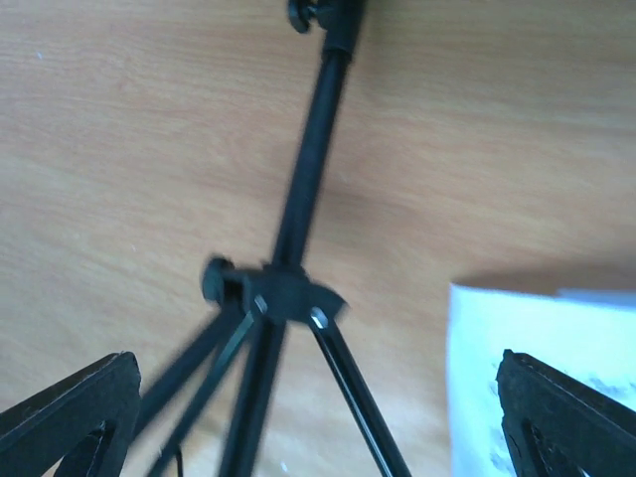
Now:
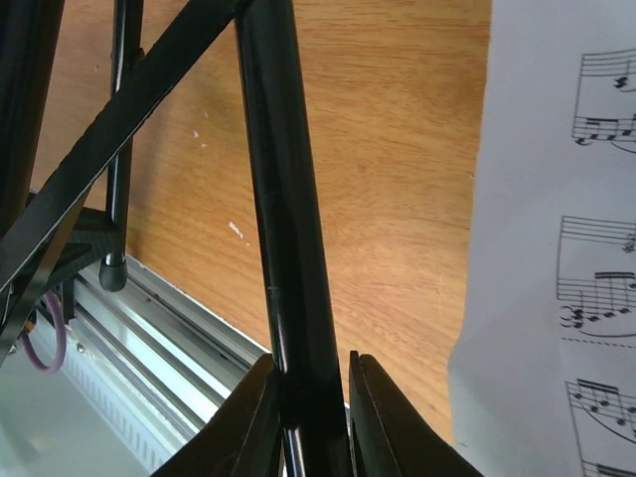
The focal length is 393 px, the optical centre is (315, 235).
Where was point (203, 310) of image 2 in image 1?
out of view
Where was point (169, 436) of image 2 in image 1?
out of view
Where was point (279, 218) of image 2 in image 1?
moved
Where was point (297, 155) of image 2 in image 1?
moved
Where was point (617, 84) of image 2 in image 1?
out of view
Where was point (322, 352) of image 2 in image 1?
moved
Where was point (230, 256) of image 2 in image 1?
out of view
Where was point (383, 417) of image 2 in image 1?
on the gripper
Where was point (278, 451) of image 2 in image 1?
on the gripper
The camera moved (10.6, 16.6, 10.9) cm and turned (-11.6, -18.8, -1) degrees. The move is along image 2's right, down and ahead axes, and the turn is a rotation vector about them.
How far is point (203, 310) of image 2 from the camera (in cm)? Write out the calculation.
Same point in image 1: out of view, so can't triangulate
Depth by eye ~ 26.4 cm
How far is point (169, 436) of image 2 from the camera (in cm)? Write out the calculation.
Same point in image 1: out of view, so can't triangulate
Depth by eye ~ 28.6 cm
